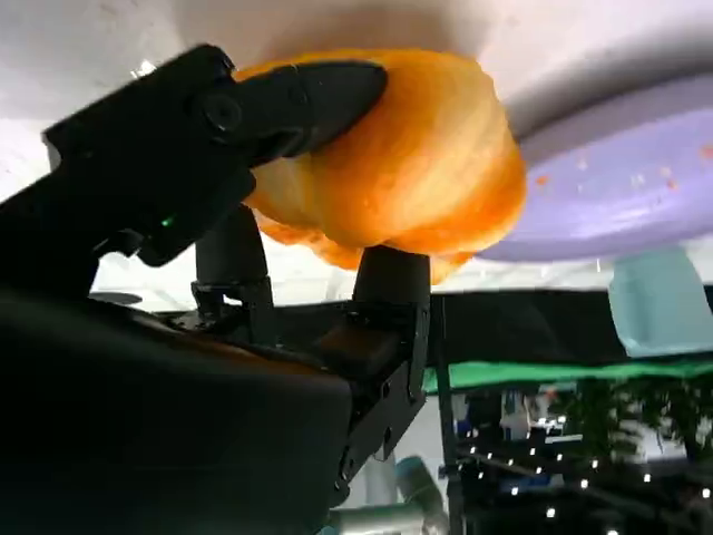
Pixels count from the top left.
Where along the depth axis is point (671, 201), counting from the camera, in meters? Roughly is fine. about 0.28 m
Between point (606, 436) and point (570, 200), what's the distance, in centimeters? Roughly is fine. about 389 cm
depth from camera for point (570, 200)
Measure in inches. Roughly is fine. about 11 in
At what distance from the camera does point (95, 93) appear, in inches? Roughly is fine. about 6 in
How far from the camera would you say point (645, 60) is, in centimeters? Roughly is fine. about 16 cm
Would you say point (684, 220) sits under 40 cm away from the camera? yep
